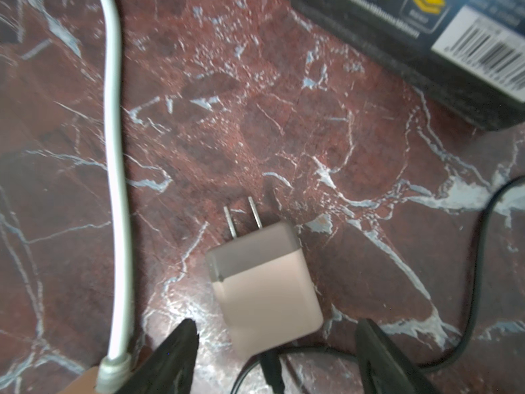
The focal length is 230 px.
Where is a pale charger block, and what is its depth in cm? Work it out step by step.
Pixel: (262, 281)
Opposite edges: (219, 306), (309, 273)
Apparent size = sqrt((309 - 219)^2 + (306 - 273)^2) = 96 px
True size ≈ 4.1 cm
Depth = focal length * true size / apparent size = 230 * 4.1 / 96 = 9.8 cm
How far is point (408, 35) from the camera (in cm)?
9.9
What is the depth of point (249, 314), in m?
0.098
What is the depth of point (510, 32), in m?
0.077
